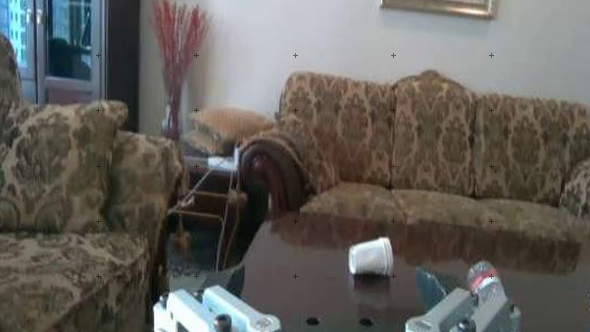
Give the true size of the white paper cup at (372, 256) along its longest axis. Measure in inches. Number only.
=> 4.7
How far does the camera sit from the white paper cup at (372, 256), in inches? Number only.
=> 37.4
